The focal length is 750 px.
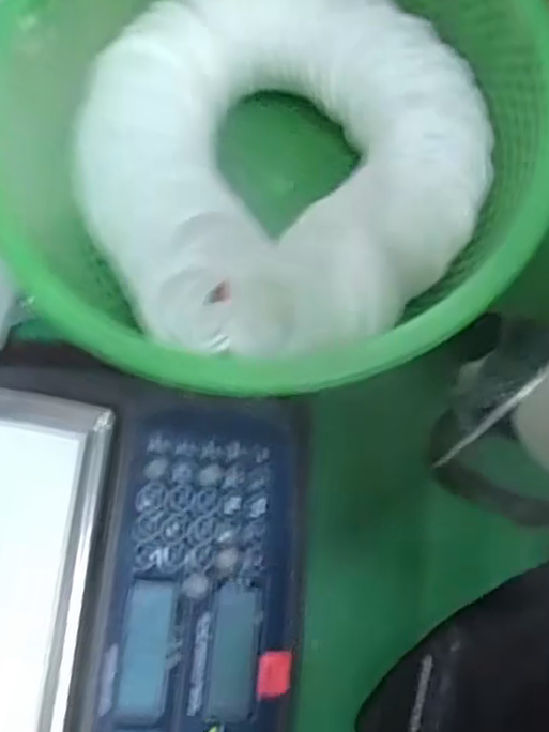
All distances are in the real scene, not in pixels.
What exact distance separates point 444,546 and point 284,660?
0.204 meters

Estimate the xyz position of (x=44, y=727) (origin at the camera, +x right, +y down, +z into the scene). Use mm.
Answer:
(-135, 213, 460)

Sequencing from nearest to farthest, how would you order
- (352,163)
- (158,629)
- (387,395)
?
(158,629) < (387,395) < (352,163)

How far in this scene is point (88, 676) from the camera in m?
0.469

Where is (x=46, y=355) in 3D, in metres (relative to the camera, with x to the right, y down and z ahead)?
(-0.183, -0.009, 0.620)

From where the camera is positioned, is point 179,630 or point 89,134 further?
point 89,134

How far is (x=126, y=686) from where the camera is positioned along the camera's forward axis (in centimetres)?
47.1

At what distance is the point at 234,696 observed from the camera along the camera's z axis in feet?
1.601

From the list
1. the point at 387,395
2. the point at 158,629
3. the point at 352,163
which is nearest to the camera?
the point at 158,629

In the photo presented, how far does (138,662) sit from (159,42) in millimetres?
452

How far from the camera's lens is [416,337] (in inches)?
18.90

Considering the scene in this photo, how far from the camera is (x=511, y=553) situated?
0.653m

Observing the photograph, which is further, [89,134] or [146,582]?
[89,134]

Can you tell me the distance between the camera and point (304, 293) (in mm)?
530

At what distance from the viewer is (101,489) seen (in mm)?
487

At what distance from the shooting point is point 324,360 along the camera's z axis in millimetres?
480

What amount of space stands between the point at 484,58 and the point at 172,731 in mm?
544

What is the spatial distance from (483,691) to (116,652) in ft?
0.778

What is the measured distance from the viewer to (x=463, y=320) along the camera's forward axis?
0.480 meters

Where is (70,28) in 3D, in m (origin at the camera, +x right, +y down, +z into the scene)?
(-0.167, -0.277, 0.623)

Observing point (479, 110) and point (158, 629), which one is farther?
point (479, 110)

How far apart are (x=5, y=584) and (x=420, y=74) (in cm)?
47.9

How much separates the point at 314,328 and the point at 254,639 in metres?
0.214
